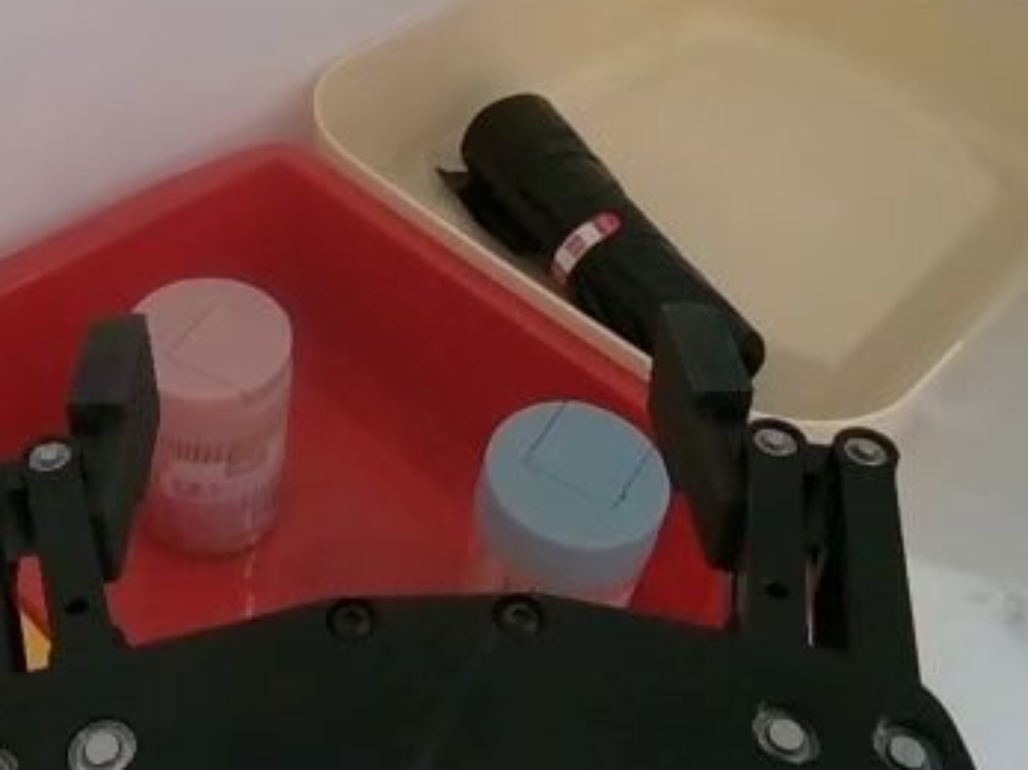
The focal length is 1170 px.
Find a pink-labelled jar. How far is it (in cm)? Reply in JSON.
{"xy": [217, 333], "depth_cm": 34.6}
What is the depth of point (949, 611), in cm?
40.1
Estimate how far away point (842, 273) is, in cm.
53.9
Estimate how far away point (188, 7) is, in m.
0.40
